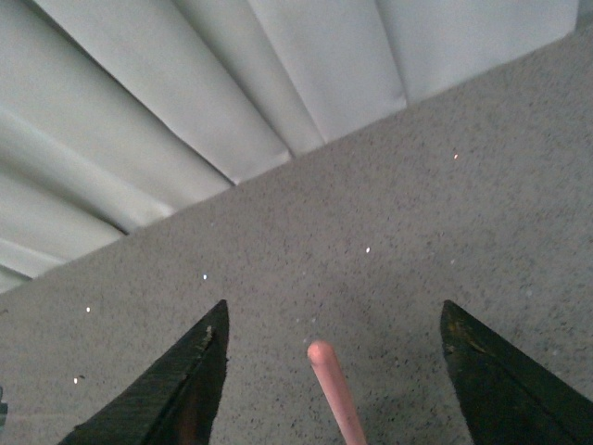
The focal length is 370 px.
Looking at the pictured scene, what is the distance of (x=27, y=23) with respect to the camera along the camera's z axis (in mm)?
269

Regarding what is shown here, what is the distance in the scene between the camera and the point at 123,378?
40.4 centimetres

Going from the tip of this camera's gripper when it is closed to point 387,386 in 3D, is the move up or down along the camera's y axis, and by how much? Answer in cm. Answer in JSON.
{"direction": "down", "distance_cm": 10.1}

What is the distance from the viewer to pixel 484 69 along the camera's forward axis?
1.224 ft

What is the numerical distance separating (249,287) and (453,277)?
19.7cm

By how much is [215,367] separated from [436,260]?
264 millimetres

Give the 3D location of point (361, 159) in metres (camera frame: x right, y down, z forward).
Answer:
(0.068, -0.071, 0.390)

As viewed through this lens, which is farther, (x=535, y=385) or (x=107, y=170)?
(x=107, y=170)

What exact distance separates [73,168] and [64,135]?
2.71 inches

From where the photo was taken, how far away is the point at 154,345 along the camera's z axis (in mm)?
406

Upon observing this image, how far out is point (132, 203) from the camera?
1.535ft

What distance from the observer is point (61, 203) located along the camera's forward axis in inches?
17.95

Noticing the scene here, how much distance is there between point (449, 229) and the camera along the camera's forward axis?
31.8 centimetres

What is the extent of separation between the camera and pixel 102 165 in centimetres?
39.3

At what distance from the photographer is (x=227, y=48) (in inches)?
12.95

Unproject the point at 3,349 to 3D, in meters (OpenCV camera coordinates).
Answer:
(-0.418, 0.174, 0.520)

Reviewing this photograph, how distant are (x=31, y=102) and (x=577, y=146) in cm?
46.1

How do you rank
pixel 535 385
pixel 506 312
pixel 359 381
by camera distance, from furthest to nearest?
pixel 359 381
pixel 506 312
pixel 535 385

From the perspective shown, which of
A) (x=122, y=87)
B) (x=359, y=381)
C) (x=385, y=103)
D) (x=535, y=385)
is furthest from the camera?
(x=385, y=103)

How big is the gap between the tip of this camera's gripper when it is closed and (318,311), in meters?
0.245

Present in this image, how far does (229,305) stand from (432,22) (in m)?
0.336

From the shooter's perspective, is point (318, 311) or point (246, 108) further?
point (246, 108)

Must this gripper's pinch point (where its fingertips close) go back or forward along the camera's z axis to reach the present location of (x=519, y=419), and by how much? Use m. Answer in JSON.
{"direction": "back", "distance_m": 0.031}

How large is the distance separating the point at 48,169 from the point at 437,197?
1.392 feet

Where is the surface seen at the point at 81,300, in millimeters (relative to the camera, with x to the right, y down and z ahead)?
(-290, 99, 491)

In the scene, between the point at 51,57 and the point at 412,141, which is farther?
the point at 412,141

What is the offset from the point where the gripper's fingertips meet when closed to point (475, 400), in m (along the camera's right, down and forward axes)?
(0.033, 0.017, -0.017)
